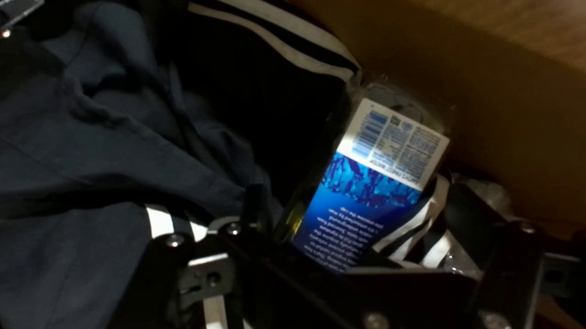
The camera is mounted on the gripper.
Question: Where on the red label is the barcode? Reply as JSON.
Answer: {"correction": "The label is blue and white, not red", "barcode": "on the white part"}

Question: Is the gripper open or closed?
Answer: The gripper is open.

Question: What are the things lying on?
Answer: Dark clothing with white stripes

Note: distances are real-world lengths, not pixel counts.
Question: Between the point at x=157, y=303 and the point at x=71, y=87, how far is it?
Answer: The distance is about 4.2 inches.

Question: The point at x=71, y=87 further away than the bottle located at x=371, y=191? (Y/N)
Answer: N

